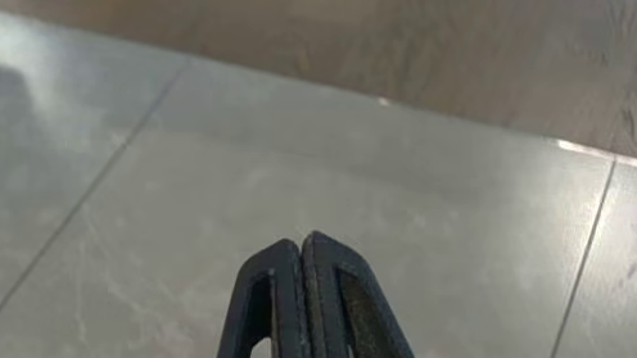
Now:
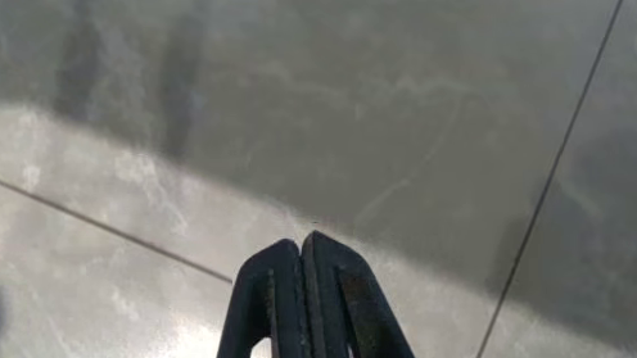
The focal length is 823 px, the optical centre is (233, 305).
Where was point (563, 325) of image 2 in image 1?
out of view
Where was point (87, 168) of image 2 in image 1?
out of view
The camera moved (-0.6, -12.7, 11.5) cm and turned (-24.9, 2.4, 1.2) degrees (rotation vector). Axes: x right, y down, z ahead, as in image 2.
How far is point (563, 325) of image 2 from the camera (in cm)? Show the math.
In image 1: out of view, so can't triangulate
Estimated depth ≈ 64.0 cm
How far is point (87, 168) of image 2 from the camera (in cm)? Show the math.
In image 1: out of view, so can't triangulate
Estimated depth ≈ 69.5 cm
